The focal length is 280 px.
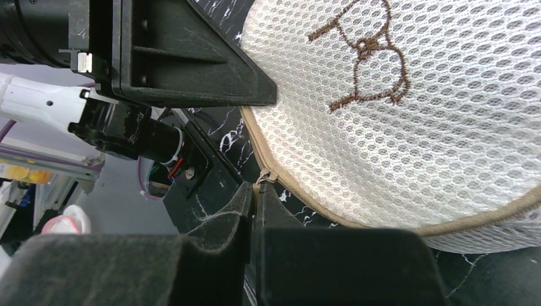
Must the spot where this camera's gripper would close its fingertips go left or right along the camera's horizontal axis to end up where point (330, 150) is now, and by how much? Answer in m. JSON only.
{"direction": "right", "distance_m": 0.039}

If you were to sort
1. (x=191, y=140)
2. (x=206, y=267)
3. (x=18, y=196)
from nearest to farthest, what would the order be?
(x=206, y=267)
(x=191, y=140)
(x=18, y=196)

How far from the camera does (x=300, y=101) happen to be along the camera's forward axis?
15.5cm

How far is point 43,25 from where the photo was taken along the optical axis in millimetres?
145

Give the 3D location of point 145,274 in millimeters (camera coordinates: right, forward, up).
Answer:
(-14, 30, -13)

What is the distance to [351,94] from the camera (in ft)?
0.452

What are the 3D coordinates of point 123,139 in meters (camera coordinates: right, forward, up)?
(-0.195, 0.363, 0.022)

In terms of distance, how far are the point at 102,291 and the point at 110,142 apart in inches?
15.00

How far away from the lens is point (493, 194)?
10.4cm

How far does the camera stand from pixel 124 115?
0.362 meters

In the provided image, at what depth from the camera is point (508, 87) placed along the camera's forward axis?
0.341ft

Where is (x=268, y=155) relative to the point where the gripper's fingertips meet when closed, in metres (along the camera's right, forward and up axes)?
(0.007, 0.000, 0.018)

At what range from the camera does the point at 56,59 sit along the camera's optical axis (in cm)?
16.0

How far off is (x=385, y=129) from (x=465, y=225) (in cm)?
5.2

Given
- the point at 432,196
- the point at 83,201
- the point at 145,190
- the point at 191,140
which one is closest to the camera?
the point at 432,196

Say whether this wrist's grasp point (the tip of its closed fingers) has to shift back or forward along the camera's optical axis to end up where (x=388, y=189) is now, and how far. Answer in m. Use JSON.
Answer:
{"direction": "back", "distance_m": 0.022}

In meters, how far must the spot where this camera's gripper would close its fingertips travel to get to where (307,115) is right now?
0.049

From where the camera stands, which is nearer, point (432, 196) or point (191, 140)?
point (432, 196)

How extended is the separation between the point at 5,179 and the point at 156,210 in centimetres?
100.2

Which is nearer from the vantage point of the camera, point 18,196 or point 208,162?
point 208,162

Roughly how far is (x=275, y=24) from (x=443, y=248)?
0.619 ft

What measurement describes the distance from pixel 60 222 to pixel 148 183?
0.258m

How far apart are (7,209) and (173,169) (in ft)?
3.317

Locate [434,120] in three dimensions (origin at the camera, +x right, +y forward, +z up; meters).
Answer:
(0.071, 0.120, 0.015)

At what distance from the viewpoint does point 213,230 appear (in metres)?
0.081

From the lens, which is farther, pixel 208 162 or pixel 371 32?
pixel 208 162

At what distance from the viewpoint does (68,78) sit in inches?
22.89
